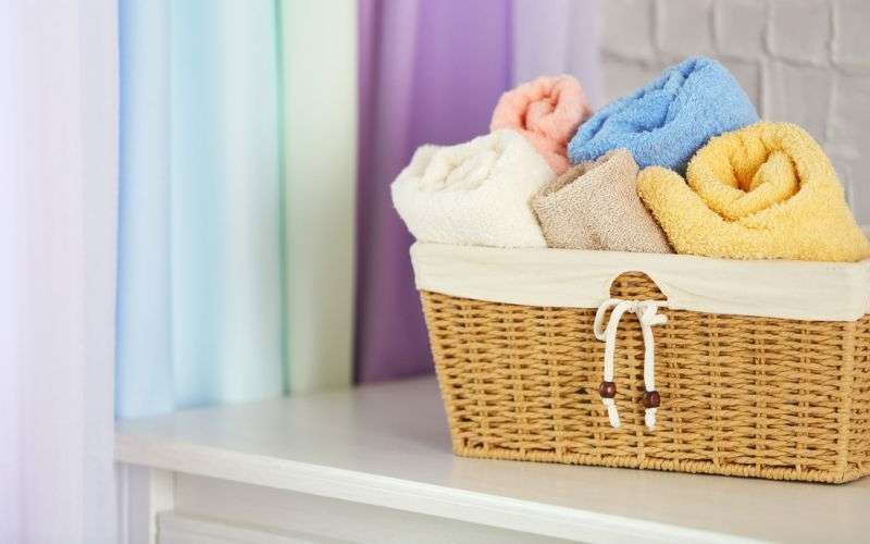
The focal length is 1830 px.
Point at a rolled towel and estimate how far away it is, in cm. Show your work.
Position in the image: (668, 116)
Edge pixels: (568, 151), (742, 90)
Span in pixels = sqrt((742 - 568)**2 + (151 - 90)**2) = 184 px
True span ~ 15.0 cm
Distance = focal length * true span / span in pixels = 1830 * 15.0 / 184 = 149.2 cm
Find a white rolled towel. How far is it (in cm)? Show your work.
Position in the image: (474, 193)
Edge pixels: (394, 201), (552, 177)
Span in pixels = sqrt((552 - 394)**2 + (201 - 177)**2) = 160 px
True span ~ 13.2 cm
Distance = focal length * true span / span in pixels = 1830 * 13.2 / 160 = 151.0 cm
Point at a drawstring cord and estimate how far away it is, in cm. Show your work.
Position in the image: (649, 351)
Edge pixels: (618, 427), (629, 300)
Span in pixels = sqrt((629 - 618)**2 + (427 - 300)**2) = 127 px
True span ~ 9.9 cm
Distance = focal length * true span / span in pixels = 1830 * 9.9 / 127 = 142.7 cm
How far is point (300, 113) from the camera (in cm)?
181.6
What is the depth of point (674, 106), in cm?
148.6
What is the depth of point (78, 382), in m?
1.55
